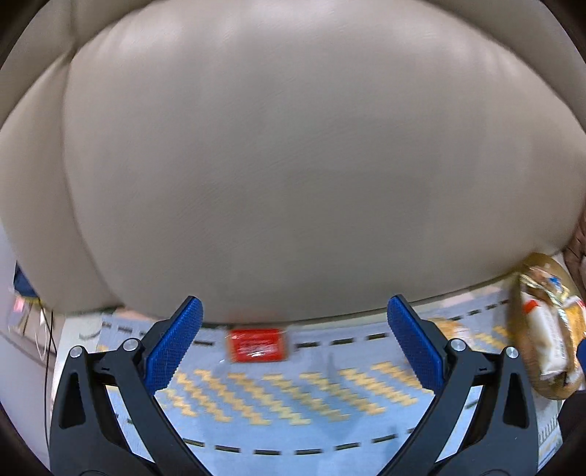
Question: Estimate how far from the lens pixel (412, 346) is. Use cm. Roughly is fine.
Answer: 8 centimetres

Question: How far back from the lens is the small red snack packet at (258, 345) (cm)? Roughly is fine.
Answer: 25 centimetres

Question: For this image, is pixel (319, 400) less than 9 centimetres away from the camera? Answer yes or no.
Answer: no

